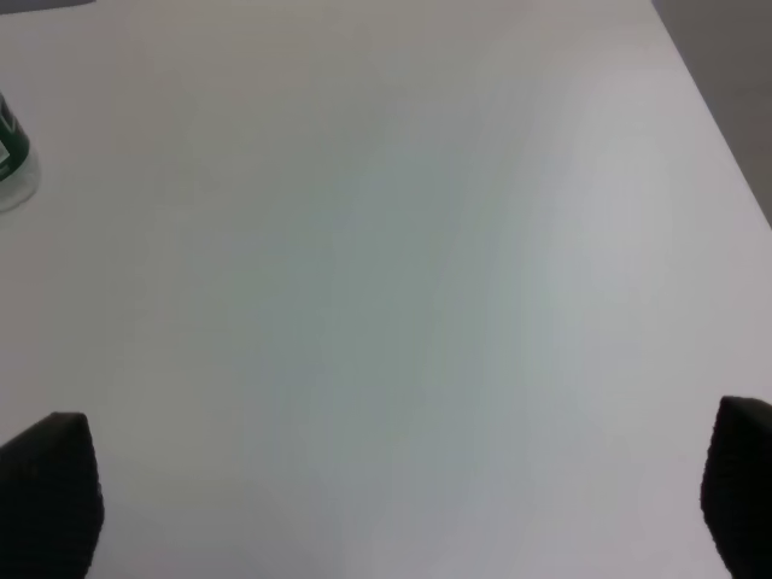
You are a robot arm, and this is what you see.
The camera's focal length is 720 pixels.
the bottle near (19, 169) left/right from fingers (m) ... 0.24 to the left
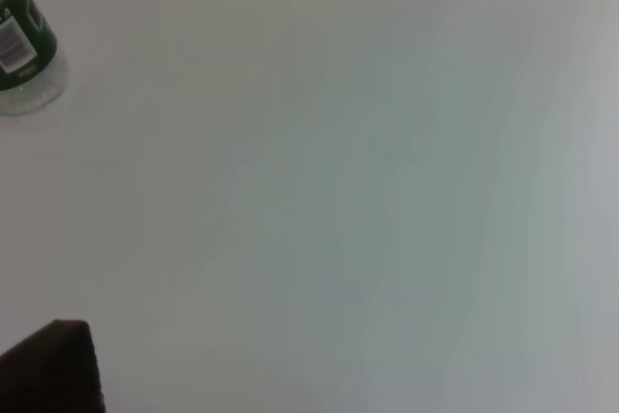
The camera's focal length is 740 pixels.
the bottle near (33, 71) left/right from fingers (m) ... 0.22 to the left
